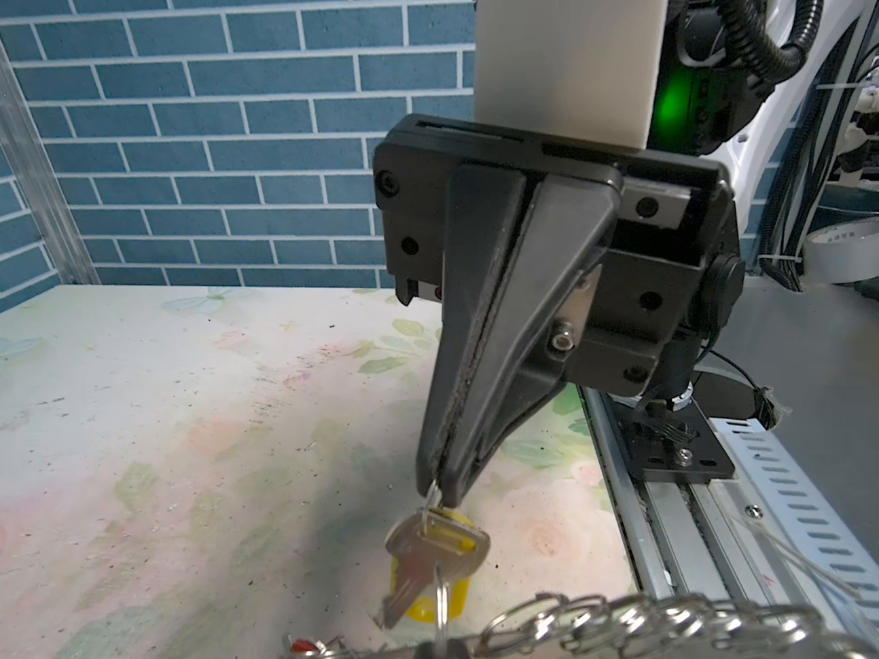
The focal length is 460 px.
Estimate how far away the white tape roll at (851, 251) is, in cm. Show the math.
Actual size: about 7.1 cm
Edges: (848, 222), (858, 280)
Size in pixels = sqrt((858 - 848)^2 + (280 - 222)^2) = 59 px
Distance from the camera = focal length * actual size / size in pixels = 460 * 7.1 / 59 = 55.4 cm
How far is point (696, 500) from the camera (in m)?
0.307
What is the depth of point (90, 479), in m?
0.335
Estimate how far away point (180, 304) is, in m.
0.588
